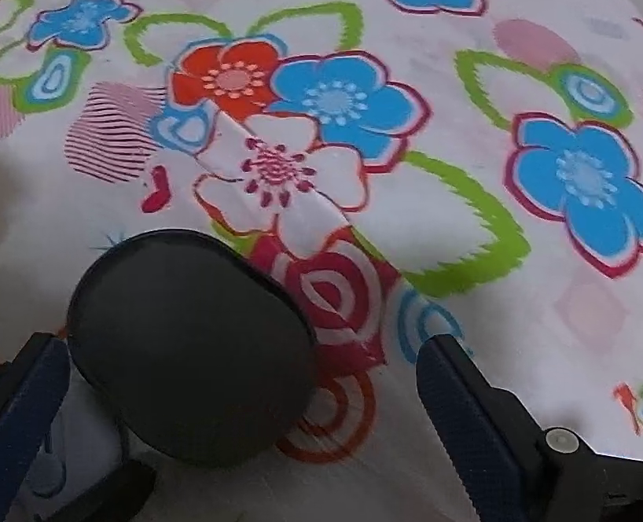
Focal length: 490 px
From where the camera is, is the surface at <591, 339> the more distant one compared to the surface at <212, 170>? Answer yes or no.
=> no
Is the surface at <327, 5> nearer to the point the photo was taken from than the surface at <564, 174>? Answer yes or no.
=> no
How far does the surface at <212, 170> sit from the surface at <327, 5>? In inches, please.
=> 5.4
Guess how far the surface at <530, 1> is from the lens. In inches, please.
=> 10.3
How far is the surface at <605, 47> to the surface at <530, 1>? In inches, please.
=> 2.3
Between the surface at <564, 174> and the surface at <621, 50>, how far is it? In inches, please.
=> 5.5
